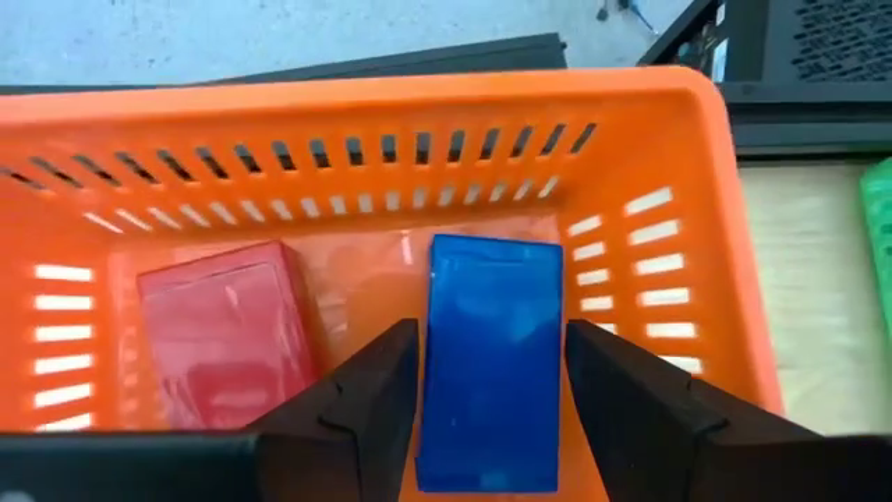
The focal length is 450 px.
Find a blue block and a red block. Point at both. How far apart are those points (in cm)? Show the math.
Blue block: pixel (491, 354), depth: about 10.0 cm
Red block: pixel (223, 335), depth: about 11.0 cm
Gap in the image plane: about 6.5 cm
Depth gap = 11.0 - 10.0 = 1.0 cm
Distance = sqrt(gap in the image plane^2 + depth gap^2) = sqrt(6.5^2 + 1.0^2) = 6.6 cm
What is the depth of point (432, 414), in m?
0.099
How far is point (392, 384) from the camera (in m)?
0.077
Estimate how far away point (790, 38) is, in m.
0.481
